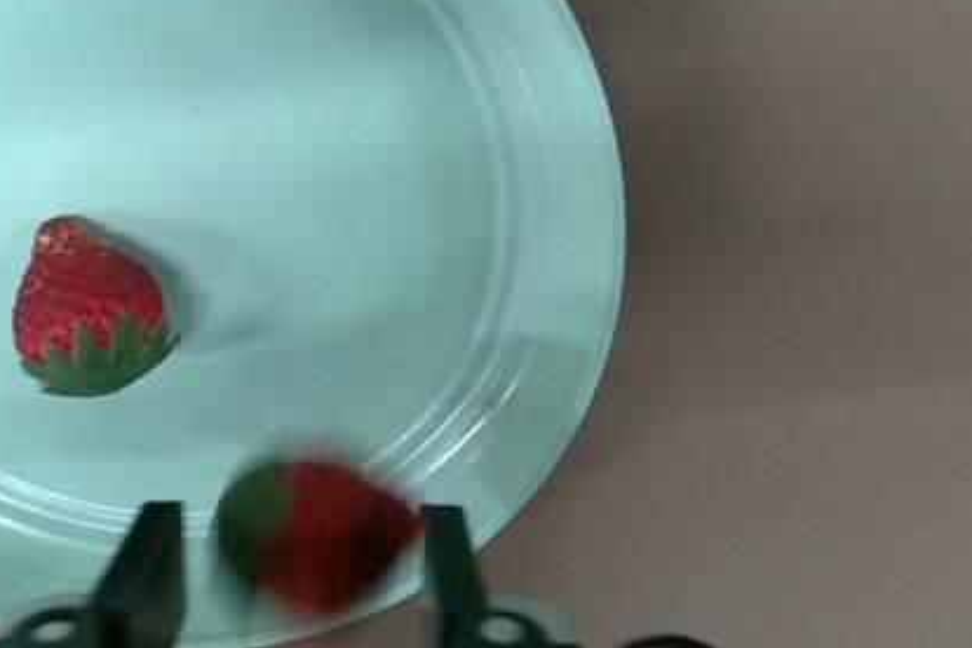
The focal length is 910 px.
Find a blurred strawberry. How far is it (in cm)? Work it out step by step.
Pixel: (315, 534)
Edges: (230, 487), (383, 578)
Size in the image = √((383 - 230)² + (578 - 487)²) = 178 px
Actual size ≈ 3.1 cm
Depth = focal length · actual size / size in the image = 910 · 3.1 / 178 = 15.8 cm
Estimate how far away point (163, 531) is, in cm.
14.8
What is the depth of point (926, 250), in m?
0.194
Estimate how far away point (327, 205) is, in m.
0.191
